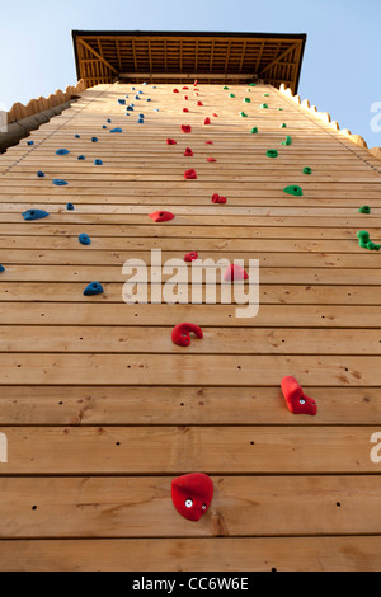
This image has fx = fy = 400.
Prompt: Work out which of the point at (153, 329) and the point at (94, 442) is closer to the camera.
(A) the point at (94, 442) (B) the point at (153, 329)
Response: (A)

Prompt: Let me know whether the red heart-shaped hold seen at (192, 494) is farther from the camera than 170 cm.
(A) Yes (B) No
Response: (B)

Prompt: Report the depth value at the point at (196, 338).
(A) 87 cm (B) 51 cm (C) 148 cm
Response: (C)

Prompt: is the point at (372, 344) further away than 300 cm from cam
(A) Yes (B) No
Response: (B)

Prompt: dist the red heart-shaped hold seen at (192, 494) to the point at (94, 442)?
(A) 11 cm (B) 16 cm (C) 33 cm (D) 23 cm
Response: (C)

